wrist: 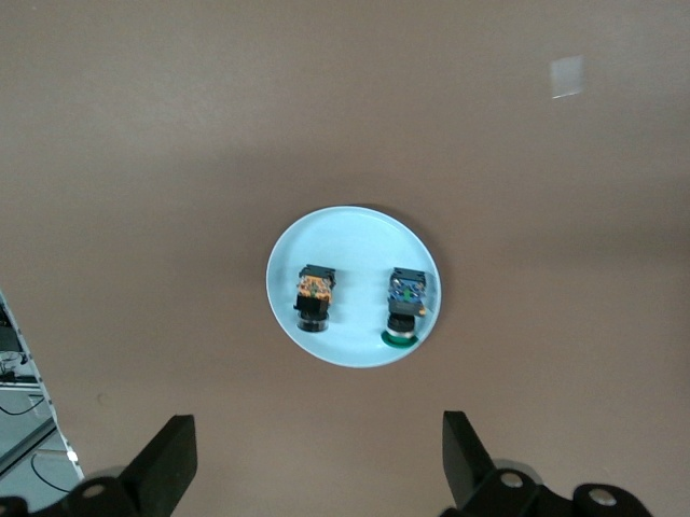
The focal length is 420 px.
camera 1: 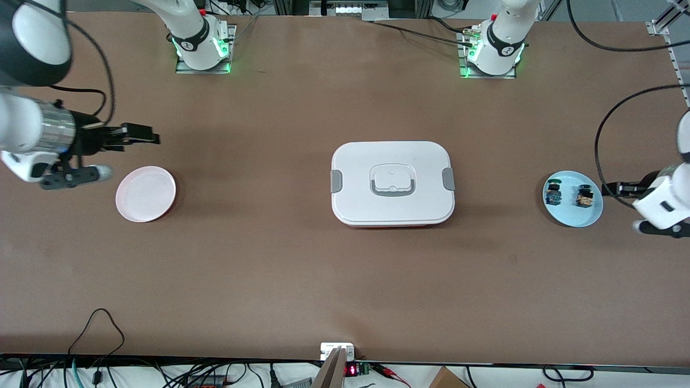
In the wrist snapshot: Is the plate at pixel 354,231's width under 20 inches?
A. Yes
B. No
A.
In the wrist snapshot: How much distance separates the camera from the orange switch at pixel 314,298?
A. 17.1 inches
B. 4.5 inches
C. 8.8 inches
A.
